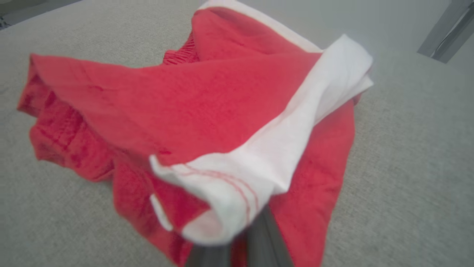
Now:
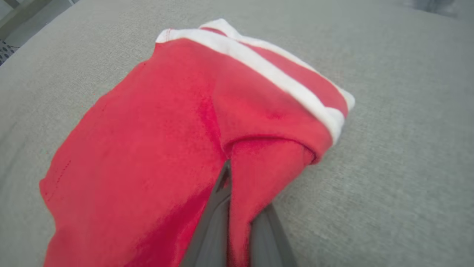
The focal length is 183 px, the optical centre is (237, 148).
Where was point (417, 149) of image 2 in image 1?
out of view
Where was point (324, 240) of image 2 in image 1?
[436, 208]
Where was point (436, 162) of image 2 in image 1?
out of view
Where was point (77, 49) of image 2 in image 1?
[133, 28]
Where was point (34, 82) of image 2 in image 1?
[81, 46]
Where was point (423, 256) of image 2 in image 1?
out of view
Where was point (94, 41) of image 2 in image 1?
[153, 25]
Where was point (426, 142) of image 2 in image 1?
out of view
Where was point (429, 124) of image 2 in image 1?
out of view
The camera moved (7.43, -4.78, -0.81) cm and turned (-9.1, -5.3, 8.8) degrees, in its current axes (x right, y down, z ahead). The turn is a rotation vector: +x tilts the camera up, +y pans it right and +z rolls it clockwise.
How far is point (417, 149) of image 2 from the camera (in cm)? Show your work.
Match in image 1: out of view, so can't triangulate
Estimated depth: about 10.7 cm
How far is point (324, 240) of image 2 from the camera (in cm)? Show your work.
Match in image 1: (436, 208)
Lens distortion: too large to triangulate
Estimated depth: about 9.5 cm
